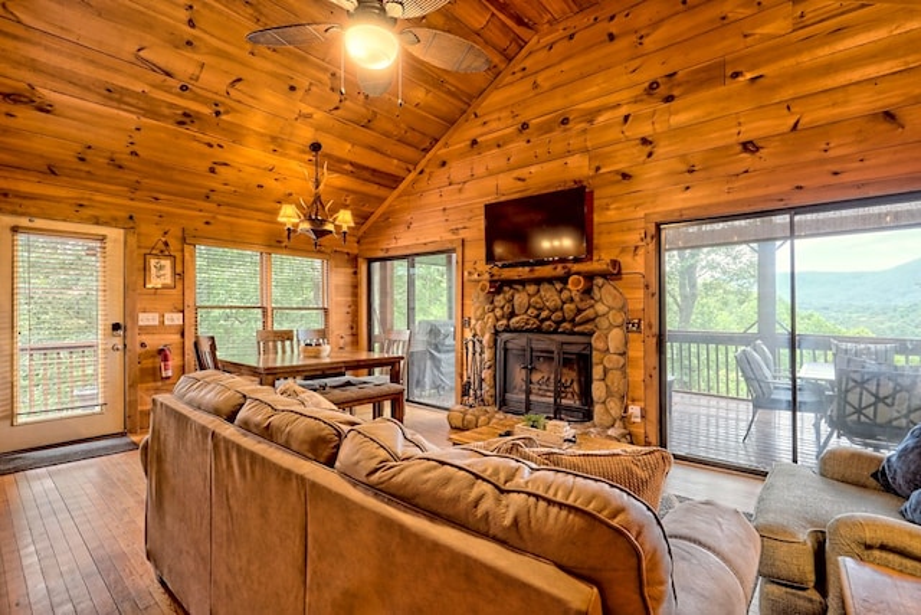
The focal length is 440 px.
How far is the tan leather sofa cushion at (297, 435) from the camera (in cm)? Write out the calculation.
Endpoints: (245, 400), (342, 442)
Physical span ≈ 31.4 cm
Span in the image = √((342 − 245)² + (442 − 400)²) = 106 px
Distance = focal length × physical span ÷ span in the image = 440 × 31.4 ÷ 106 = 130.3 cm
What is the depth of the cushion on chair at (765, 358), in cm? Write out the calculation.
Endpoints: (753, 342), (774, 371)
Physical span ≈ 27.6 cm
Span in the image = √((774 − 753)² + (371 − 342)²) = 36 px
Distance = focal length × physical span ÷ span in the image = 440 × 27.6 ÷ 36 = 337.3 cm
